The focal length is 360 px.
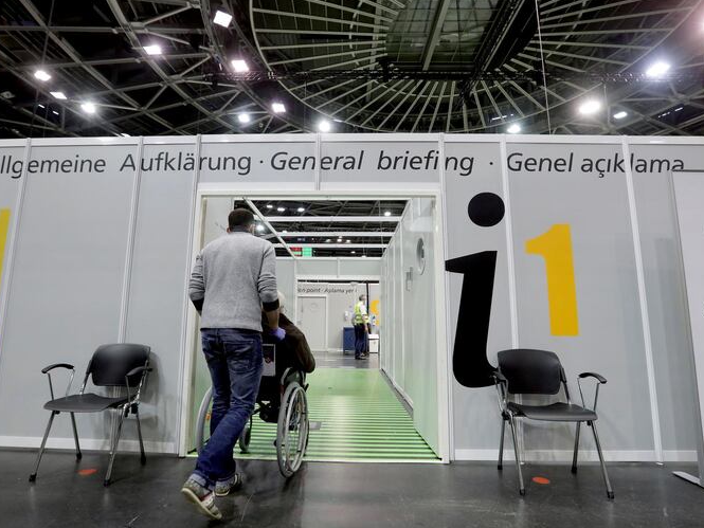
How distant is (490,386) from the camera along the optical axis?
3031mm

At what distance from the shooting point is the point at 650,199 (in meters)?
3.35

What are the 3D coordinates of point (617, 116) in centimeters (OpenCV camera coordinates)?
(648, -362, 934)

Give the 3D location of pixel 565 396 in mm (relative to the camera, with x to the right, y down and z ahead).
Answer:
(1672, 1042, 2994)

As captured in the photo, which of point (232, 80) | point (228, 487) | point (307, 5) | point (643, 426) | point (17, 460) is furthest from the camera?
point (232, 80)

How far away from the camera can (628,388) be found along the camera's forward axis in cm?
311

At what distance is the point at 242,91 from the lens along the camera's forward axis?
26.7ft

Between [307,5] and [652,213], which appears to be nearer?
[652,213]

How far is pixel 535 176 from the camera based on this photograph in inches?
131

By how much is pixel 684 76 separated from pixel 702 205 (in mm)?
6848

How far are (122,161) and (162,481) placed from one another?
8.84 ft

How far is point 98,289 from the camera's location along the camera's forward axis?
3.03 metres

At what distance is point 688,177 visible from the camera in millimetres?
2835

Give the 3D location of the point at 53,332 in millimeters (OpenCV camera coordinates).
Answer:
(-2588, 595, 2973)

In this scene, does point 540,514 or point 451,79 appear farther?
point 451,79

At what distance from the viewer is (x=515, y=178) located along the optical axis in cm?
332

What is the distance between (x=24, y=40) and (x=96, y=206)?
5.31 m

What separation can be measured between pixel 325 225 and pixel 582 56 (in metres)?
9.45

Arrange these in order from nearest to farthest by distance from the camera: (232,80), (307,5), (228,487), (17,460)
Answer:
1. (228,487)
2. (17,460)
3. (307,5)
4. (232,80)

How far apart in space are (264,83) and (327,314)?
8.41 m

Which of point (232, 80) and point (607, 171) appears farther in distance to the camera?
point (232, 80)

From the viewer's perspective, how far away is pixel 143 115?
28.8 ft

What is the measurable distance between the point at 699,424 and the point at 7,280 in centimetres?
546
